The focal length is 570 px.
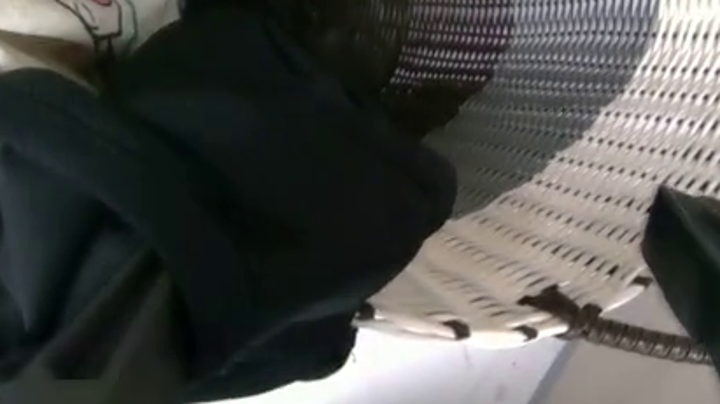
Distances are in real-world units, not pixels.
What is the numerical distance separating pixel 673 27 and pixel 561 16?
0.350ft

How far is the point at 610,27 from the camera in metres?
0.492

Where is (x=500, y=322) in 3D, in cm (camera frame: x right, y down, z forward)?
(6.1, 5.3, 24.2)

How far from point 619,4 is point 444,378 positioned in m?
0.625

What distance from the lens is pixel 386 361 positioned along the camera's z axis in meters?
0.833

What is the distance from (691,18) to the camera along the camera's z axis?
444mm

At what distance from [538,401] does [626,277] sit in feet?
2.715

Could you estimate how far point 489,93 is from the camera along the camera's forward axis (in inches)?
21.91

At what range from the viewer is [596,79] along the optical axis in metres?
0.477

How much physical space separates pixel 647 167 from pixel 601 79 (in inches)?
5.09

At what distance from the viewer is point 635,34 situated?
47.6 centimetres

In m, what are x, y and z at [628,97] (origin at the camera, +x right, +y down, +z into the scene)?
(0.216, -0.085, 0.446)

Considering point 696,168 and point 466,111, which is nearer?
point 696,168

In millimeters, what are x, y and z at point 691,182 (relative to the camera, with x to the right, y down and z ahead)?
(209, -12, 344)

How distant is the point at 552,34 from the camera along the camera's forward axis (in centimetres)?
53.8

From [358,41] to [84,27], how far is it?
47.3 cm

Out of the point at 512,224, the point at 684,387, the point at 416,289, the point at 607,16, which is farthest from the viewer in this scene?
the point at 684,387

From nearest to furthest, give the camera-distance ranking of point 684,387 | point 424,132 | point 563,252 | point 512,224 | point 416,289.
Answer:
point 416,289
point 563,252
point 512,224
point 424,132
point 684,387

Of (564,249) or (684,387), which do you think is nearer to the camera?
(564,249)

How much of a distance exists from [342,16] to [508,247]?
1.252ft

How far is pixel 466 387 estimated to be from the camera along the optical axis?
0.931 metres

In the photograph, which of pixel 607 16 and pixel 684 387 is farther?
pixel 684 387

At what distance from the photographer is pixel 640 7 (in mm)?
473
